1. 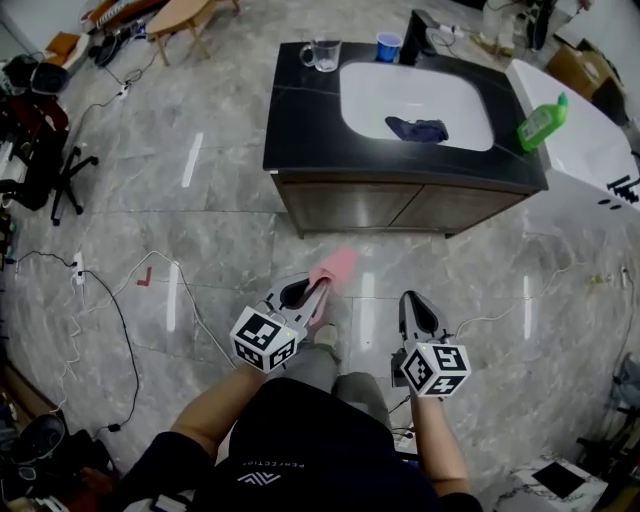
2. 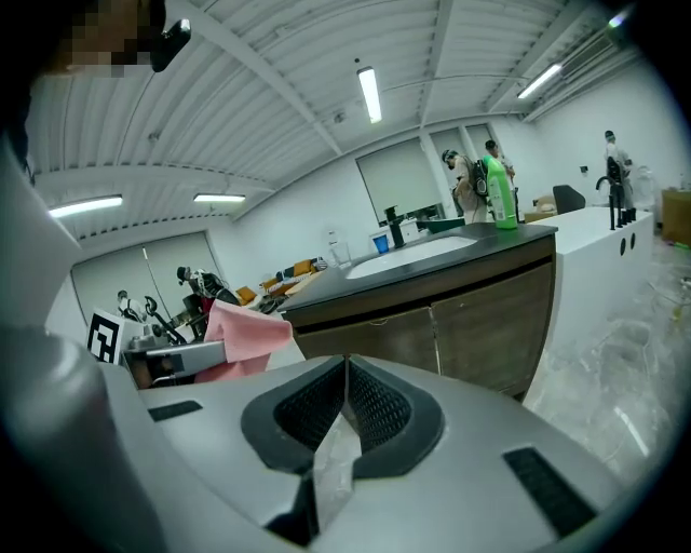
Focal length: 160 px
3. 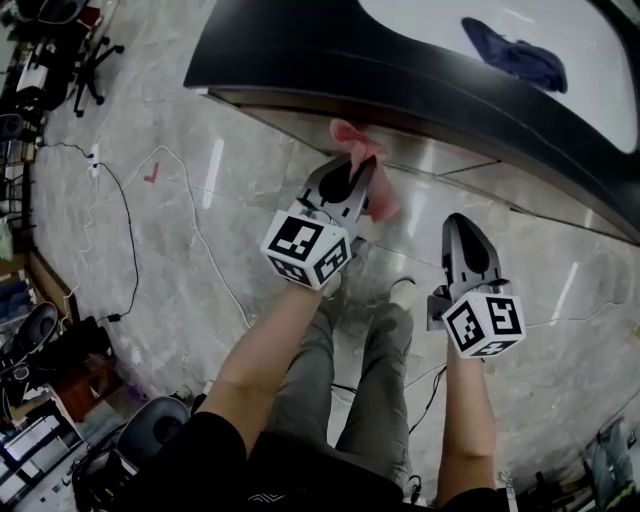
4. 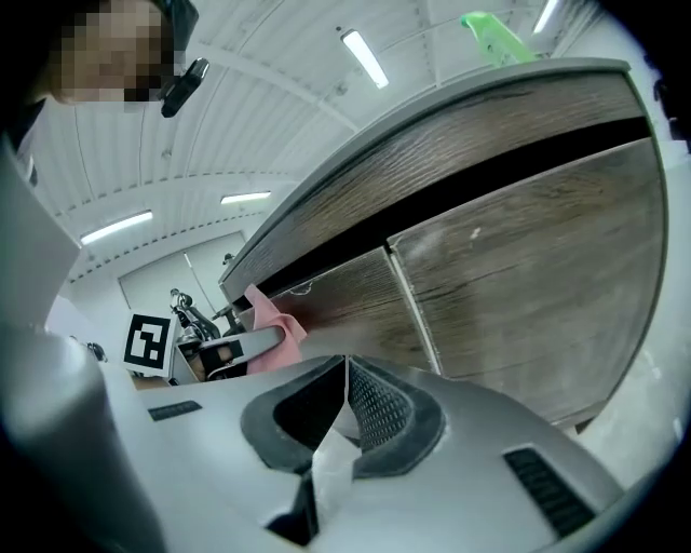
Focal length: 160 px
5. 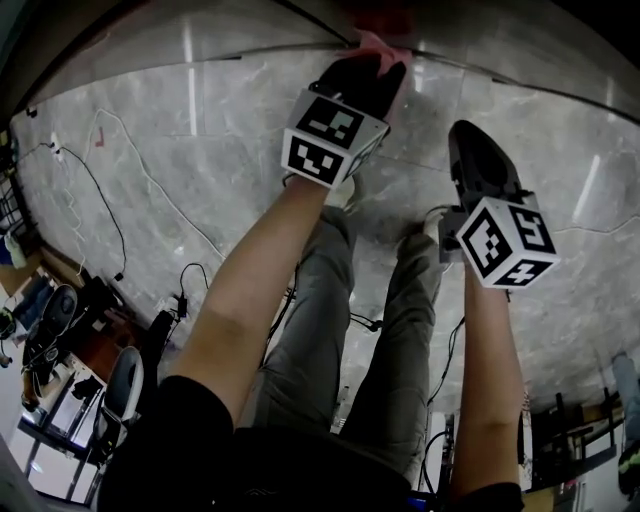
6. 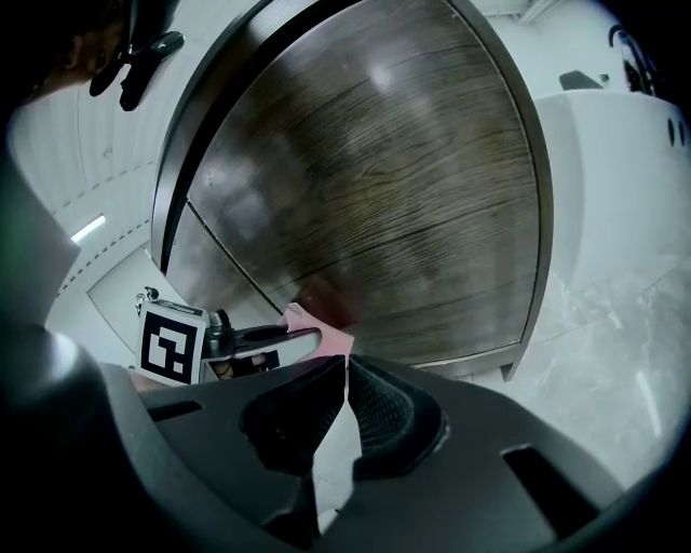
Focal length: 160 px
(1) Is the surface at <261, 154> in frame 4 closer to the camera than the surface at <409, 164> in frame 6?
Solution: nope
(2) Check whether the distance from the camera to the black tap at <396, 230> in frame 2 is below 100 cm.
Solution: yep
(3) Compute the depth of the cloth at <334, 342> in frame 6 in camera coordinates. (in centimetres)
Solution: 22 cm
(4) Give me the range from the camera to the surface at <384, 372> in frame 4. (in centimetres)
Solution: 8 cm
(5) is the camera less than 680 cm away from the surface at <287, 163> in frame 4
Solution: yep
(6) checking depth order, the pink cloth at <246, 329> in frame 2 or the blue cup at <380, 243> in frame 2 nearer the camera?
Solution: the pink cloth
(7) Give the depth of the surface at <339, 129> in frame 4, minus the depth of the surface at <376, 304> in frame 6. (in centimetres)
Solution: 247 cm
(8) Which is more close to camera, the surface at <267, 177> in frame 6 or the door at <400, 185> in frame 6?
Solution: the door at <400, 185> in frame 6
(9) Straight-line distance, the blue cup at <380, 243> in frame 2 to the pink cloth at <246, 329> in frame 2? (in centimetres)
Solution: 63 cm
